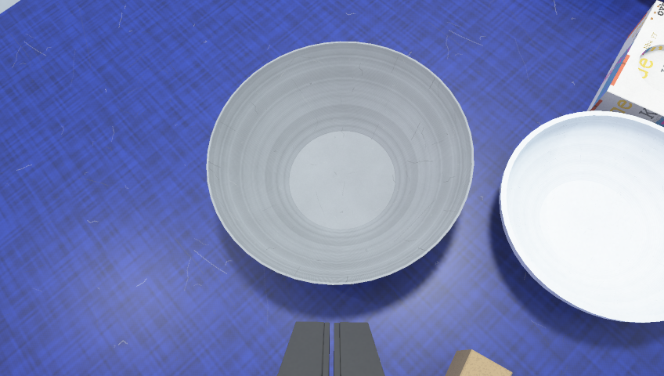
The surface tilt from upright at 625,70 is 89 deg.
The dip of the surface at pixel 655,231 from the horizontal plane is 28 deg.
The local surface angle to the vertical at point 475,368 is 90 deg.
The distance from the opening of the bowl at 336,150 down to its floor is 0.053 meters.
